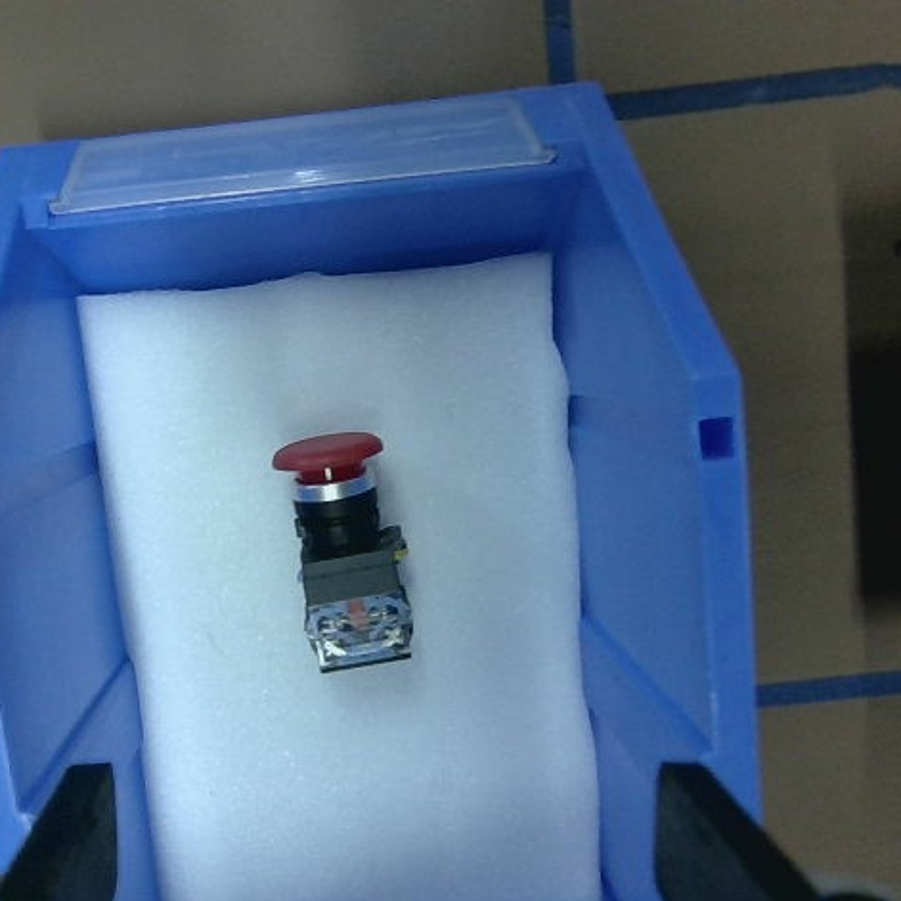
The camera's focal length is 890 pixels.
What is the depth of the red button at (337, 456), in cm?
29.9
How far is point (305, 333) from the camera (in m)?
0.32
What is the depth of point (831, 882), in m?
0.37
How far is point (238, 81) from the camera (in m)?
0.34
